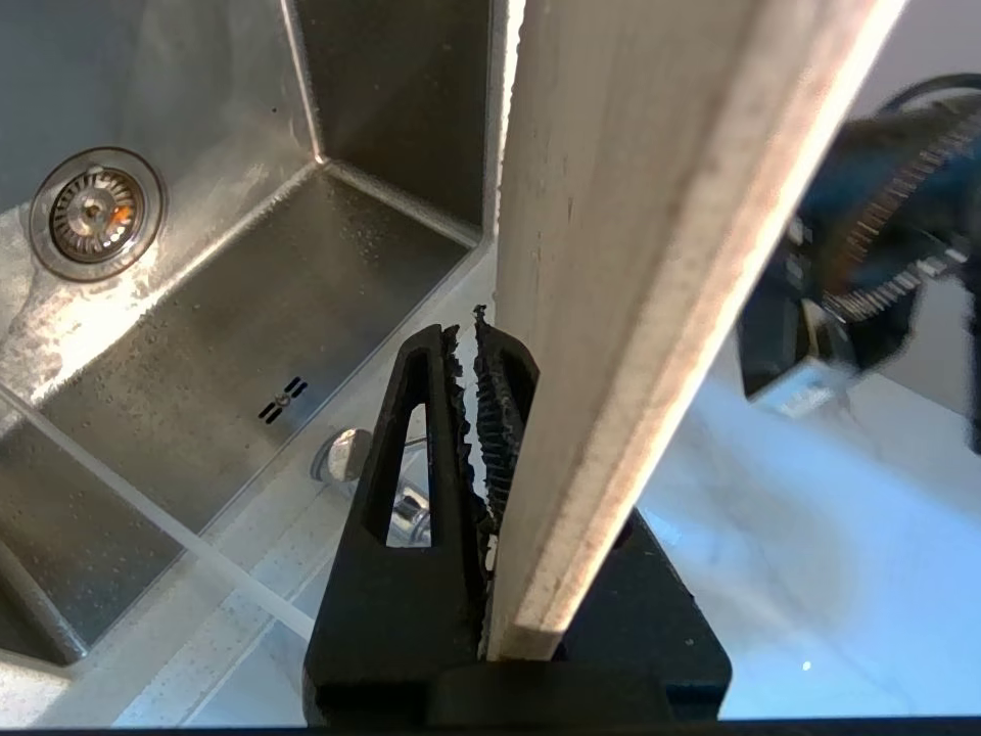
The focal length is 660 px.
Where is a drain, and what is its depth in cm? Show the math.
Location: (98, 202)
Opposite edges: (41, 260), (150, 169)
Apparent size = √((150 - 41)² + (260 - 169)²) = 142 px
True size ≈ 11.6 cm
Distance from the camera = focal length × true size / apparent size = 660 × 11.6 / 142 = 53.9 cm
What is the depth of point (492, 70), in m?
0.499
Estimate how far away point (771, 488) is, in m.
0.613
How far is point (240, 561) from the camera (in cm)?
55.4
